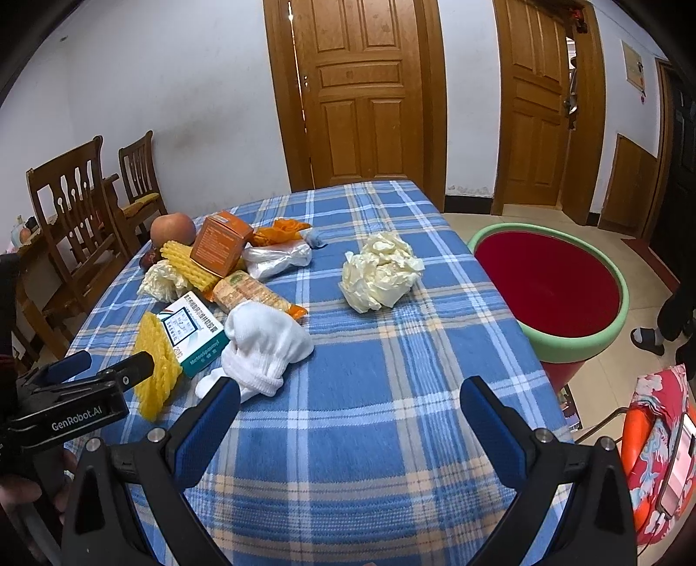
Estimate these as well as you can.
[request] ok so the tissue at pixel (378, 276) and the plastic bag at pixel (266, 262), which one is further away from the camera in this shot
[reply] For the tissue at pixel (378, 276) versus the plastic bag at pixel (266, 262), the deeper object is the plastic bag.
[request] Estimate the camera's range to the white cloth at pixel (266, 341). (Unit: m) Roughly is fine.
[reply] The camera sees the white cloth at pixel (266, 341) at a depth of 0.16 m.
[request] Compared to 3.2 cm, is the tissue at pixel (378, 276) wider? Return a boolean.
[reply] True
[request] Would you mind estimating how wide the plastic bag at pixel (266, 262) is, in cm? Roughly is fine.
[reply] Measured across, the plastic bag at pixel (266, 262) comes to 3 cm.
